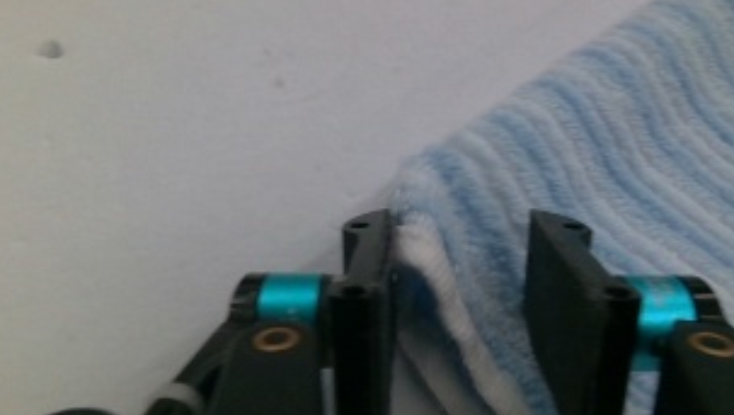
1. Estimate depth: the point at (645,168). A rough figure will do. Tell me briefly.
0.12 m.
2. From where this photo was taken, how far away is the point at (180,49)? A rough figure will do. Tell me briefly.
It's about 0.15 m away.
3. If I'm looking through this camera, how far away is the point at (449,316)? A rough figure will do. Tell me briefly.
It's roughly 0.09 m from the lens.
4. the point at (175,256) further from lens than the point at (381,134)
no
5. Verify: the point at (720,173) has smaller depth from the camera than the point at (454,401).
no
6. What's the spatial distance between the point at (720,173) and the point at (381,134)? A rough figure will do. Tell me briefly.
About 0.08 m.
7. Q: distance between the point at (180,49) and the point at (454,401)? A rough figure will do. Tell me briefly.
About 0.12 m, straight-line.
